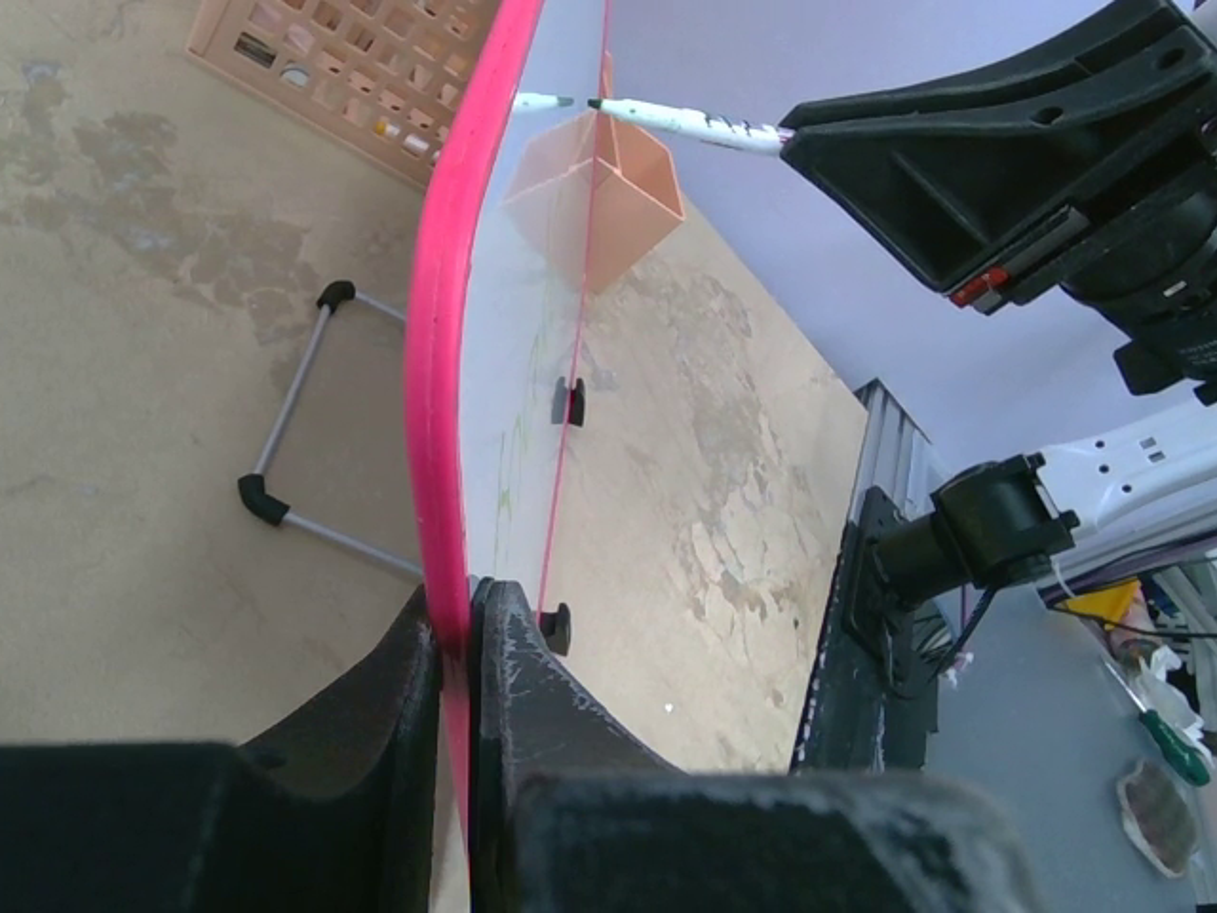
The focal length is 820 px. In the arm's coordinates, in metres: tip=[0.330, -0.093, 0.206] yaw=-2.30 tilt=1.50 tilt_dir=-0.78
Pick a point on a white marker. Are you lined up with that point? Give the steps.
White marker: pixel (738, 134)
Spot straight below the gripper: (159, 822)
Error right in the picture: about 0.090 m
Error up in the picture: about 0.205 m
Picture right, in the arm's axes = (cos(yaw), sin(yaw)) = (cos(-2.30), sin(-2.30)) = (-0.666, -0.746)
Picture up, in the arm's axes = (-sin(yaw), cos(yaw)) = (0.746, -0.666)
Move = error right * picture right + error up * picture up = 0.090 * (-0.666, -0.746) + 0.205 * (0.746, -0.666) = (0.093, -0.204) m
Goal = tip + move = (0.330, -0.093) + (0.093, -0.204) = (0.423, -0.297) m
Distance to move = sqrt(0.093^2 + (-0.204)^2) = 0.224 m
Lined up (within 0.02 m)? 0.224 >= 0.02, so no
